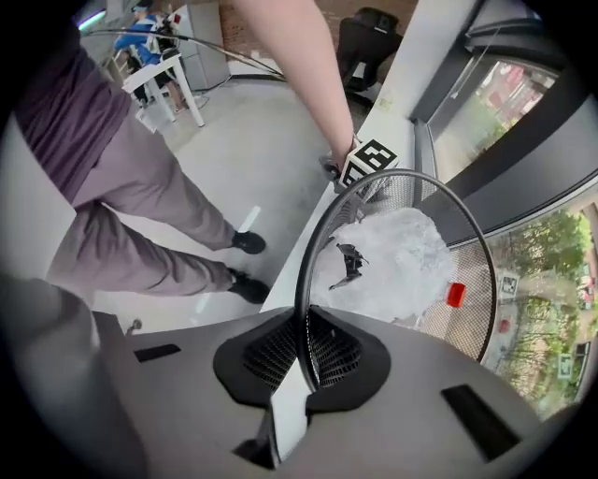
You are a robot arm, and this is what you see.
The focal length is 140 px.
The nearer to the camera, of the surface at [337, 347] and the surface at [409, 140], is the surface at [337, 347].
Relative to the camera, the surface at [305, 239] is deeper than the surface at [222, 326] by 291 millimeters.
The surface at [250, 297] is at a depth of 849 millimeters.
A string stretched from the surface at [286, 309] to the surface at [287, 315] would measure 9 millimeters.
The surface at [286, 309] has a depth from the camera of 101 millimeters.
